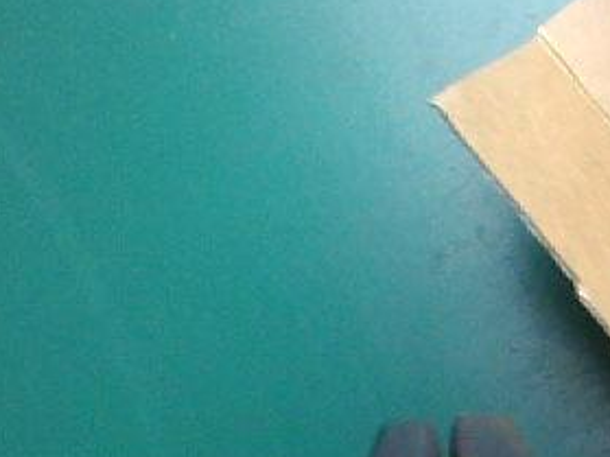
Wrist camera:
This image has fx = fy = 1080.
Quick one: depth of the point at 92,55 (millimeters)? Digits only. 437
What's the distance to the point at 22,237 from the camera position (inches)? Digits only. 16.9
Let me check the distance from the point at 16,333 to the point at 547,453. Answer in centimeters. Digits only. 20.1
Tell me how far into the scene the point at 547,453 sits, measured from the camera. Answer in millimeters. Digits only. 360
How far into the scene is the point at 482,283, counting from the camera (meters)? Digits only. 0.377
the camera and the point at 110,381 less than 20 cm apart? No.
